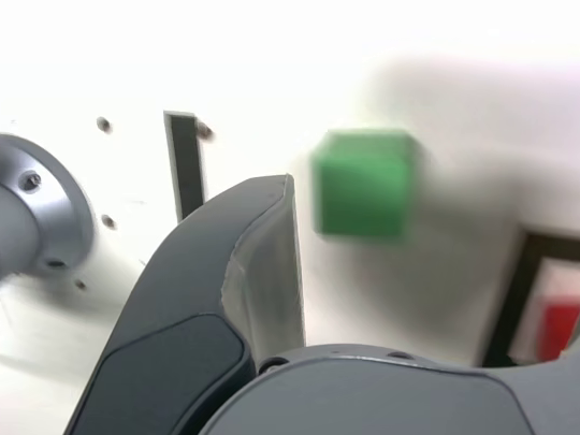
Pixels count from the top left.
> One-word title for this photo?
Gripper
> camera to the red cube near (x=564, y=325) distance pls
In centimeters, please.
~21.2 centimetres
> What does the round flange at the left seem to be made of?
It seems to be made of grey metal.
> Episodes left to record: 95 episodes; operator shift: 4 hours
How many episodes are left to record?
There are 95 episodes left to record.
> please estimate depth for the point at (x=488, y=174)
In centimeters, please.
~20.3 centimetres
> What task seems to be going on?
Picking up or placing a block
> I'm checking: the point at (x=519, y=154) further than 30 centimetres from the camera? Answer yes or no.
no
